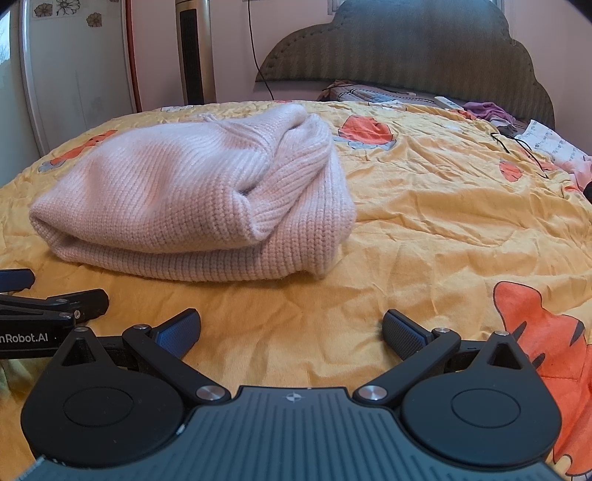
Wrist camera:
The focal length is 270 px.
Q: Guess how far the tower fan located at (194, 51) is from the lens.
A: The range from the camera to the tower fan located at (194, 51) is 31.2 inches.
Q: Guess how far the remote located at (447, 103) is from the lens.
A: The range from the camera to the remote located at (447, 103) is 35.7 inches.
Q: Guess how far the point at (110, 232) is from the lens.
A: The range from the camera to the point at (110, 232) is 5.7 inches.
